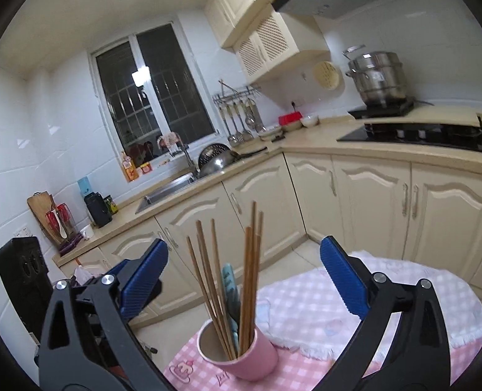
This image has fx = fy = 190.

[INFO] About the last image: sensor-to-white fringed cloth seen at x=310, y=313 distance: 1 ft
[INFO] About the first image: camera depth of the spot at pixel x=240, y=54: 5 ft
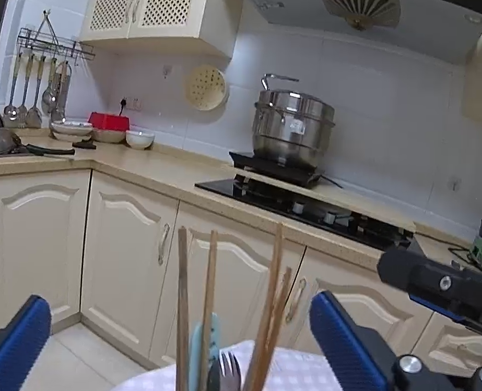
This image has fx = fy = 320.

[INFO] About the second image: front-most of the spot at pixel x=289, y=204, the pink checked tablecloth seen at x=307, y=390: the pink checked tablecloth seen at x=307, y=390
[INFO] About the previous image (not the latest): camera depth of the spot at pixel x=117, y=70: 4 ft
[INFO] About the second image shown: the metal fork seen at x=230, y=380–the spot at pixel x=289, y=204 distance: 3 ft
